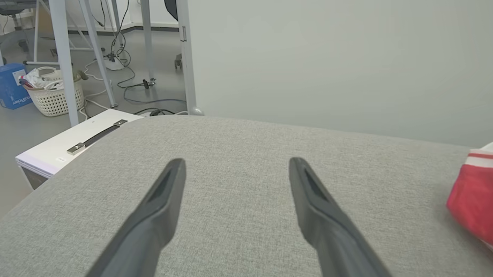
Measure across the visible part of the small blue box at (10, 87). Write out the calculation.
Real span ≈ 21.6 cm
Edge pixels: (4, 65), (16, 107)
Span in pixels = √((16 − 4)² + (107 − 65)²) = 44 px
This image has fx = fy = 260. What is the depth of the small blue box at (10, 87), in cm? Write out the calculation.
Depth = focal length × real span / span in pixels = 260 × 21.6 / 44 = 127.6 cm
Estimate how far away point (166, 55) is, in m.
2.176
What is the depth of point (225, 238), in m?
0.228
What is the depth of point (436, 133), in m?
0.562
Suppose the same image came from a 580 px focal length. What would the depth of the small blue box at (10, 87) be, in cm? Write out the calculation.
Depth = focal length × real span / span in pixels = 580 × 21.6 / 44 = 284.7 cm
